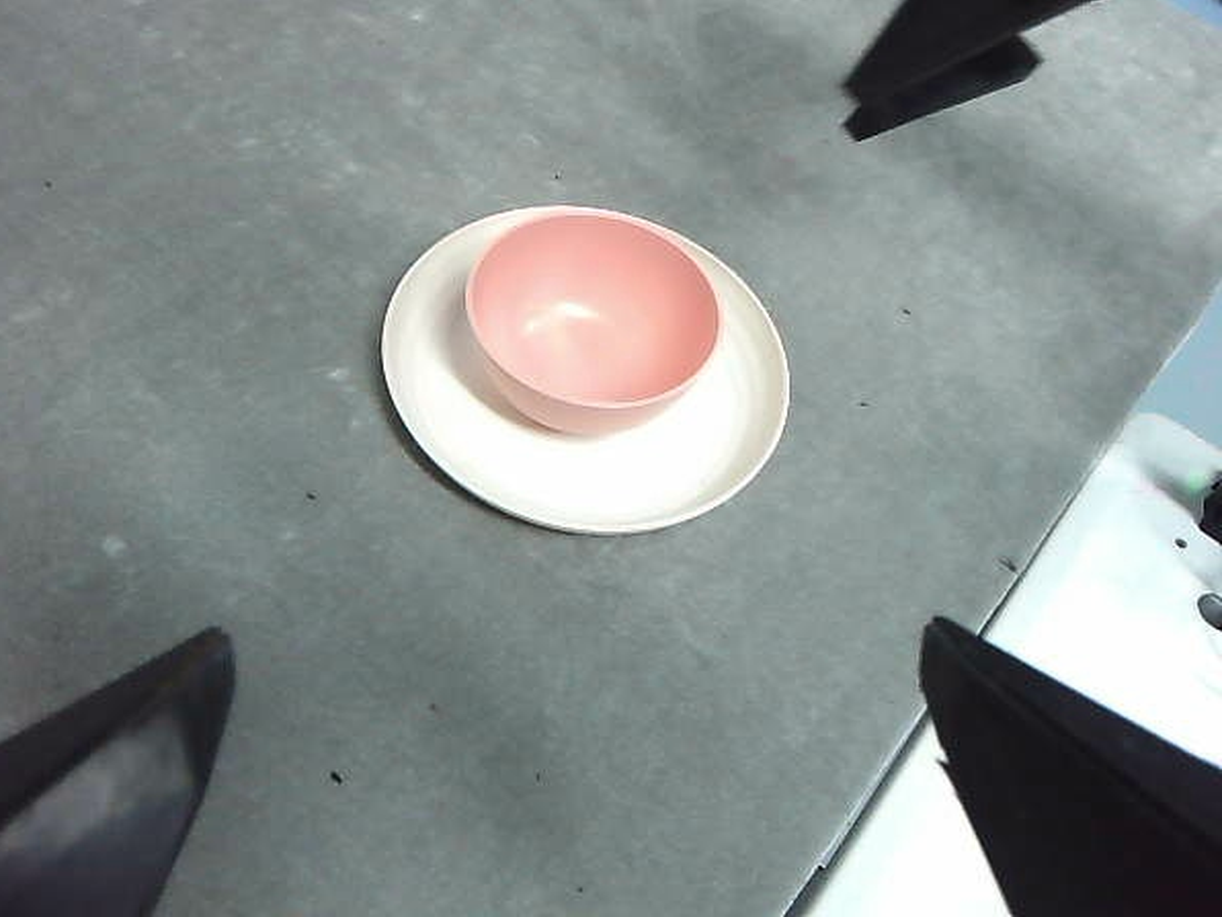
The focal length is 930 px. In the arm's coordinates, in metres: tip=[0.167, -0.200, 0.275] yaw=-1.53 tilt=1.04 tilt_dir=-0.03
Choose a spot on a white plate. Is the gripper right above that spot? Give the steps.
White plate: at (659, 474)
Spot straight below the gripper: below the image
Offset right in the image: about 0.064 m
Offset up in the image: about 0.205 m
Image right, in the arm's axes = (cos(yaw), sin(yaw)) = (cos(-1.53), sin(-1.53)) = (0.041, -0.999)
Image up, in the arm's axes = (-sin(yaw), cos(yaw)) = (0.999, 0.041)
Move = offset right * image right + offset up * image up = 0.064 * (0.041, -0.999) + 0.205 * (0.999, 0.041) = (0.207, -0.056) m
Target = tip + move = (0.167, -0.200) + (0.207, -0.056) = (0.374, -0.256) m
Length of the move = sqrt(0.207^2 + (-0.056)^2) = 0.214 m
Lined up (within 0.02 m)? 0.214 >= 0.02, so no
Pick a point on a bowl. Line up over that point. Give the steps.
Bowl: at (591, 310)
Spot straight below the gripper: below the image
Offset right in the image: about 0.032 m
Offset up in the image: about 0.299 m
Image right, in the arm's axes = (cos(yaw), sin(yaw)) = (cos(-1.53), sin(-1.53)) = (0.041, -0.999)
Image up, in the arm's axes = (-sin(yaw), cos(yaw)) = (0.999, 0.041)
Move = offset right * image right + offset up * image up = 0.032 * (0.041, -0.999) + 0.299 * (0.999, 0.041) = (0.300, -0.020) m
Target = tip + move = (0.167, -0.200) + (0.300, -0.020) = (0.467, -0.220) m
Length of the move = sqrt(0.300^2 + (-0.020)^2) = 0.301 m
Lined up to begin with (within 0.02 m)? 0.301 >= 0.02, so no
